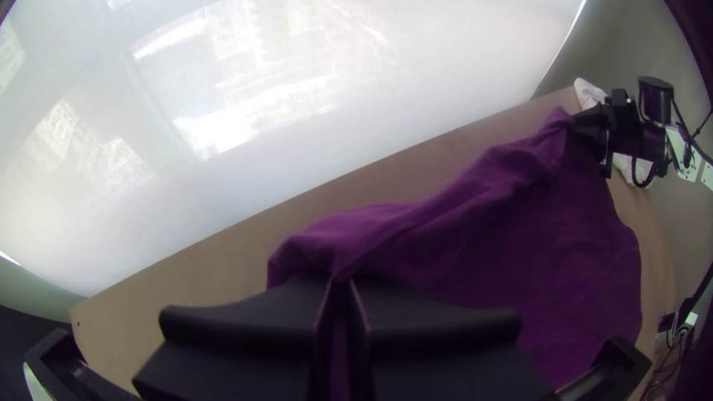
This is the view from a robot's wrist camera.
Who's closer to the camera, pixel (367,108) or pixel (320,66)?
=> pixel (320,66)
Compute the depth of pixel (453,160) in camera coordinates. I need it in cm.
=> 28 centimetres
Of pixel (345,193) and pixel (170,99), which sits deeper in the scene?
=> pixel (170,99)
